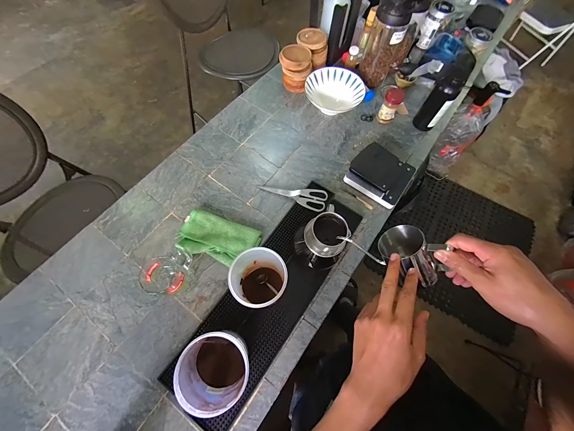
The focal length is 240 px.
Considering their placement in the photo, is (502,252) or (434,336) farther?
(434,336)

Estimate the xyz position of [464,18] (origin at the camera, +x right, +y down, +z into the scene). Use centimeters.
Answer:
(75.1, -83.3, 103.2)

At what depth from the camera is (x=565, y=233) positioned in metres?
1.64

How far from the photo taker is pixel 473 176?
178.5cm

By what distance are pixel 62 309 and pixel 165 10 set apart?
1199 millimetres

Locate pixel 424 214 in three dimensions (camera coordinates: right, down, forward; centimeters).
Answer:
(94.2, -0.8, 166.7)

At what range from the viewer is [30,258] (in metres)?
1.05

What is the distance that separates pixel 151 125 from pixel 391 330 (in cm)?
216.5

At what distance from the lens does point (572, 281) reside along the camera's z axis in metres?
1.35

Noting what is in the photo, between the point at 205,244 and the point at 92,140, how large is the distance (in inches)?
73.43

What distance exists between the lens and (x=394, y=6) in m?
0.68

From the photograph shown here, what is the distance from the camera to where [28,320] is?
1.828ft

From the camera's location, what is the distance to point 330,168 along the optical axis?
74.1 centimetres

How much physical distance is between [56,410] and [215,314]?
34.9 cm

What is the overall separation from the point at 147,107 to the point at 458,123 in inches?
88.14

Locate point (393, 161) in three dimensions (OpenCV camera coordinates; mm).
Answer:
(307, -156, 702)

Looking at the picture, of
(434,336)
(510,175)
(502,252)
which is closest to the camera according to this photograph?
(502,252)

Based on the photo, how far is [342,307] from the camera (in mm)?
1366

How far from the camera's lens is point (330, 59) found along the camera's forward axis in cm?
88.2

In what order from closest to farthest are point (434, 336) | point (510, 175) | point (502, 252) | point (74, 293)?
1. point (502, 252)
2. point (74, 293)
3. point (434, 336)
4. point (510, 175)

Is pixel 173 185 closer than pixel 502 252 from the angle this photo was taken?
No

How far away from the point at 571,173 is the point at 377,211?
2058 millimetres

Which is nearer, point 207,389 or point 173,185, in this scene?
point 207,389
